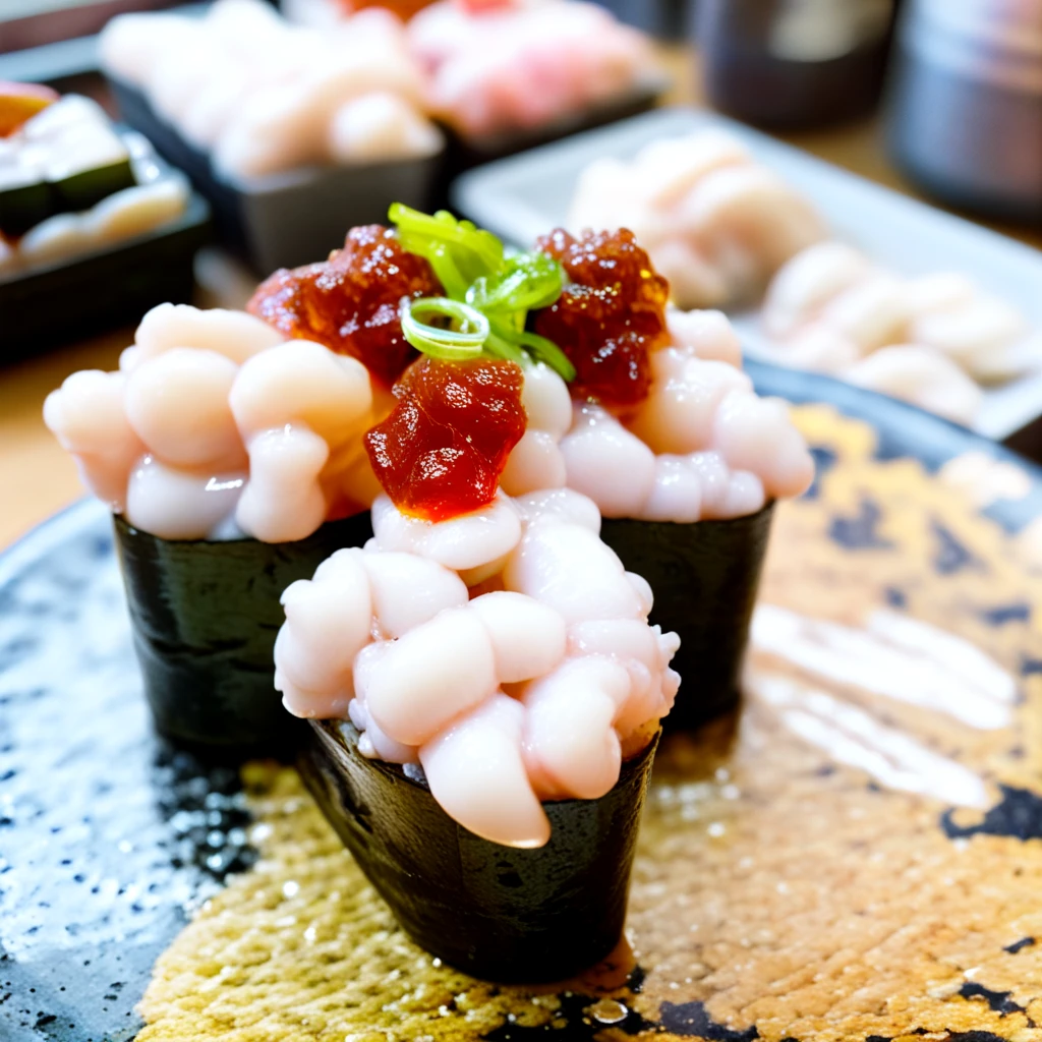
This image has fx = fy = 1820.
Measured from the camera, the nori seaweed wrap at pixel [480, 873] is 0.188 meters away.
From the lens, the green garnish at pixel [478, 292] is about 0.209 meters away.
From the viewpoint of this photo, the green onion ring at pixel [444, 337] is 0.198 meters away.
Taking depth into account, the nori seaweed wrap at pixel [480, 873] and the green garnish at pixel [478, 292] are 0.066 meters apart.
From the viewpoint of this photo, point [750, 862] is 0.211 meters away.
